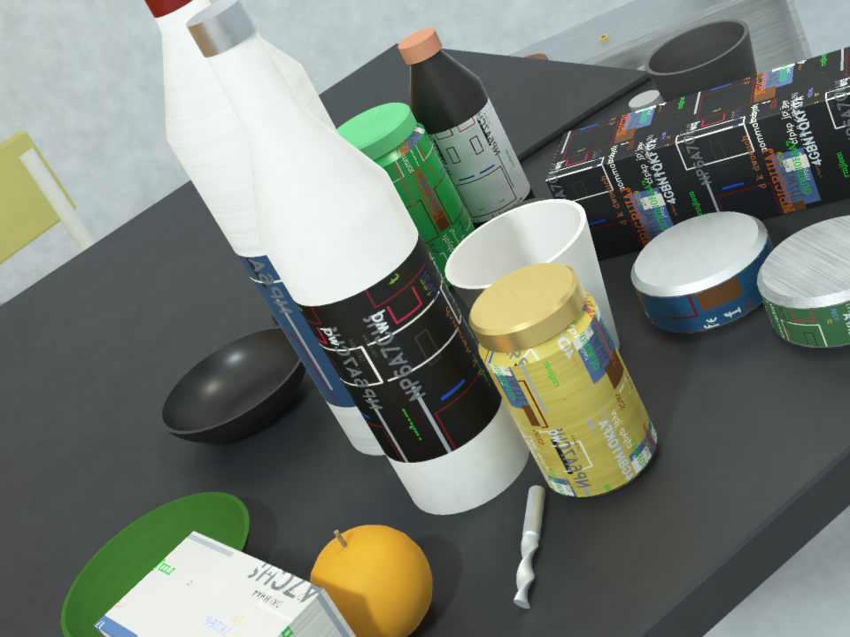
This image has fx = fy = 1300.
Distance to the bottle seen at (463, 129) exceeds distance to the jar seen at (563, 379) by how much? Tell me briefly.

Around 31.2 centimetres, I think.

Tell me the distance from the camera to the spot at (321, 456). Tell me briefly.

About 84.7 centimetres.

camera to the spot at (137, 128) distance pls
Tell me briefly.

391.0 centimetres, roughly.

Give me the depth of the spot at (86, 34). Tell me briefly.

About 376.7 centimetres from the camera.

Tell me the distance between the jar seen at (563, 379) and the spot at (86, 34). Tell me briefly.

About 340.2 centimetres apart.

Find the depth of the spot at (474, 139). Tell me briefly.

Somewhere near 96.2 centimetres.

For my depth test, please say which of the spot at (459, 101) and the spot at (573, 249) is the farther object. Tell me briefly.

Looks like the spot at (459, 101).

